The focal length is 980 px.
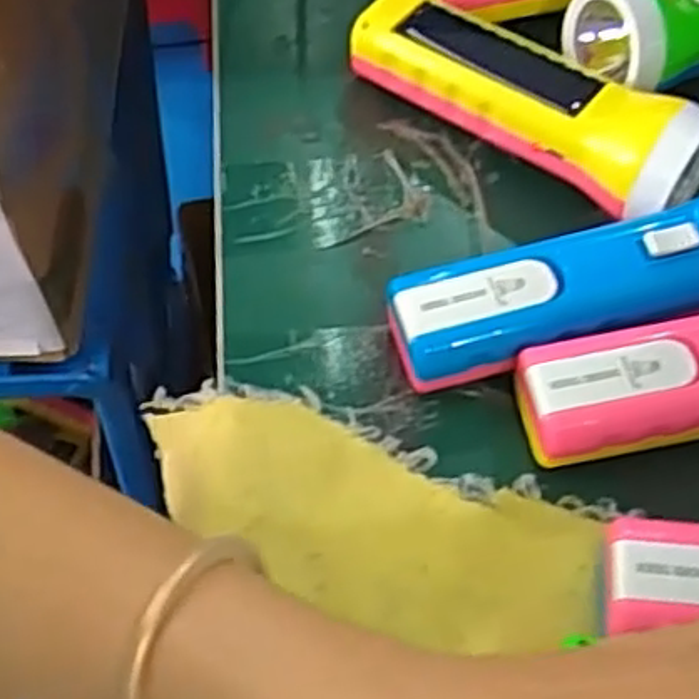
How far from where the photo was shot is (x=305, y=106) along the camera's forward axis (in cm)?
45.5

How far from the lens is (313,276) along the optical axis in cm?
40.2

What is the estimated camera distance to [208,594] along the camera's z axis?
9.65 inches

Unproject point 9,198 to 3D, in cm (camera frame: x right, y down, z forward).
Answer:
(-15.9, -7.0, 47.0)

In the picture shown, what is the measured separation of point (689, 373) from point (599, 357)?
3.2cm

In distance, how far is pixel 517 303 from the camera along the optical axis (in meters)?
0.358

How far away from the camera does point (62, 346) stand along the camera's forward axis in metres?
0.570

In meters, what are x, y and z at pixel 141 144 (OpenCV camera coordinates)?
(-0.144, -0.142, 0.699)

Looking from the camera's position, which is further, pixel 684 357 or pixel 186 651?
pixel 684 357

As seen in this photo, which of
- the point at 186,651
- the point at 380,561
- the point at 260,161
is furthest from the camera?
the point at 260,161

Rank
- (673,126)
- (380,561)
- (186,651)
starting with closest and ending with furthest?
(186,651), (380,561), (673,126)

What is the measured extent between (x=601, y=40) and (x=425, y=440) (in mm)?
203

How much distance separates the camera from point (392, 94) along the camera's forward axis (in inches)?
17.85

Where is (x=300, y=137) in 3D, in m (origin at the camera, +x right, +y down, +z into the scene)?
(-0.022, -0.093, 0.443)

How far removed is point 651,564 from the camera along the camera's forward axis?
30.7 centimetres

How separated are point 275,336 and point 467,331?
0.079 metres

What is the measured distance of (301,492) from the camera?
35.3 cm

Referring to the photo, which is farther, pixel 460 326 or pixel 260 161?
pixel 260 161

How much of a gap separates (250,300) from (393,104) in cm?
12.4

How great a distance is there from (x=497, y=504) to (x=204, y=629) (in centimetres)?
14.2

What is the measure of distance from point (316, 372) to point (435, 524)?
7.6 cm

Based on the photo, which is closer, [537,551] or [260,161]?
[537,551]

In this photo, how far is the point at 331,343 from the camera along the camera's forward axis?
1.261 ft
